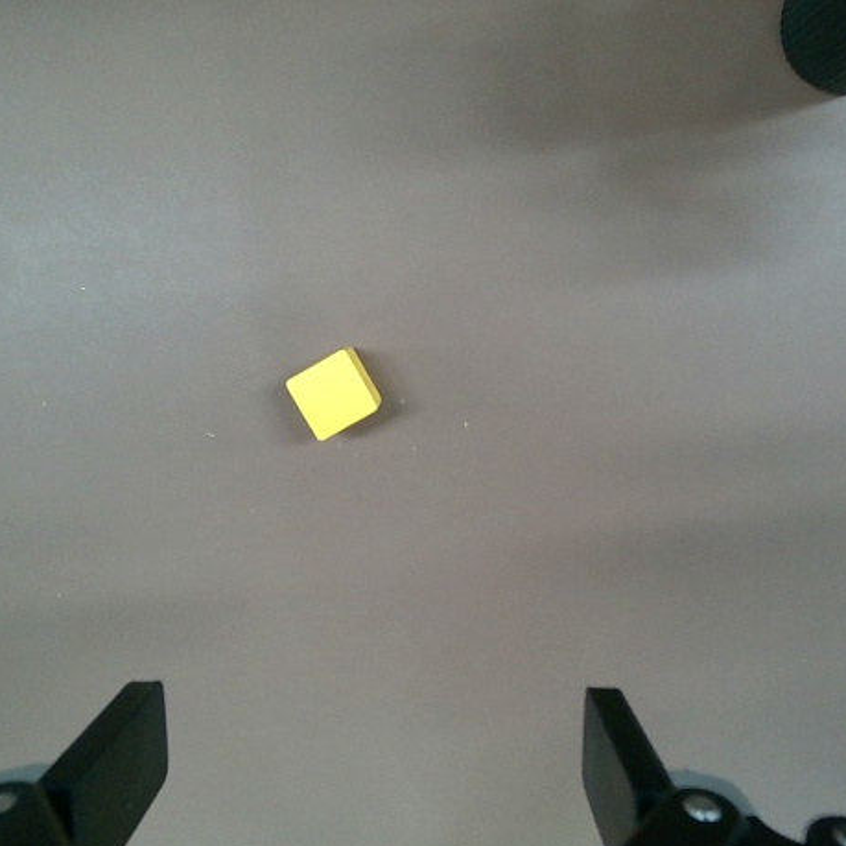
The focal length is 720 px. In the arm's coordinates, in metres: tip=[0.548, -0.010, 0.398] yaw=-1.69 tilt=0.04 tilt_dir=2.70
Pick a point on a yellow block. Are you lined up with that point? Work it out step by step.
Yellow block: pixel (336, 395)
Where the gripper would land: (415, 444)
Gap right in the image ≈ -0.053 m
Gap up in the image ≈ 0.043 m
Image right, in the arm's axes = (cos(yaw), sin(yaw)) = (cos(-1.69), sin(-1.69)) = (-0.119, -0.993)
Image up, in the arm's axes = (-sin(yaw), cos(yaw)) = (0.993, -0.119)
Move = gap right * image right + gap up * image up = -0.053 * (-0.119, -0.993) + 0.043 * (0.993, -0.119) = (0.049, 0.048) m
Goal = tip + move = (0.548, -0.010) + (0.049, 0.048) = (0.597, 0.038) m
Distance to move = sqrt(0.049^2 + 0.048^2) = 0.069 m
Lined up (within 0.02 m)? 0.069 >= 0.02, so no
